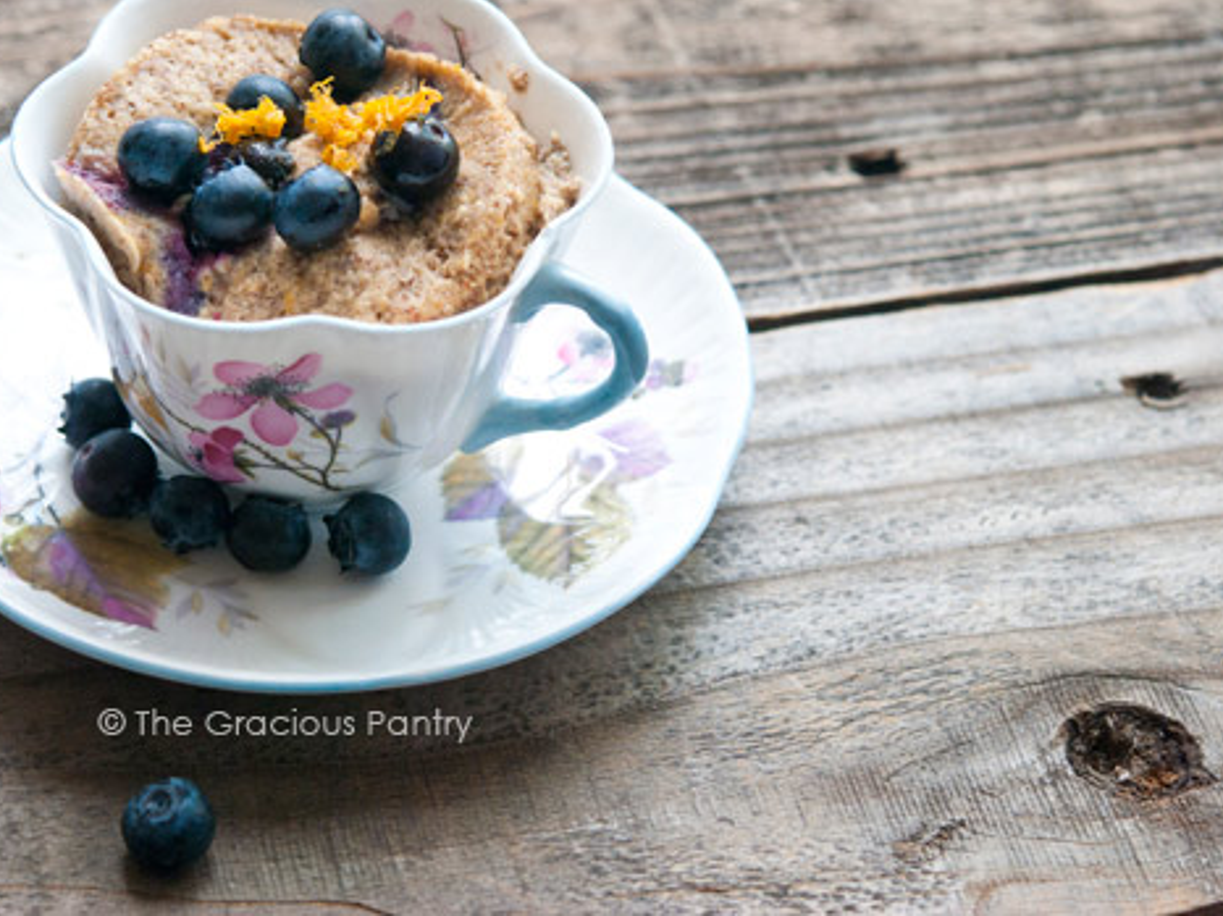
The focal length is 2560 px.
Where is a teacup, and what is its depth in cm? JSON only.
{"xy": [331, 366], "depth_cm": 36.3}
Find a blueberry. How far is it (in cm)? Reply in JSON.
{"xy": [169, 825], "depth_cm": 35.6}
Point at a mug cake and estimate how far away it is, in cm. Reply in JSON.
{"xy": [308, 177], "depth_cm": 36.8}
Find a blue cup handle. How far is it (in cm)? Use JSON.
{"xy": [578, 402], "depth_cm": 40.2}
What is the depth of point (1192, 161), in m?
0.502
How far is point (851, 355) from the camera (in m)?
0.450
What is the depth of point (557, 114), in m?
0.401
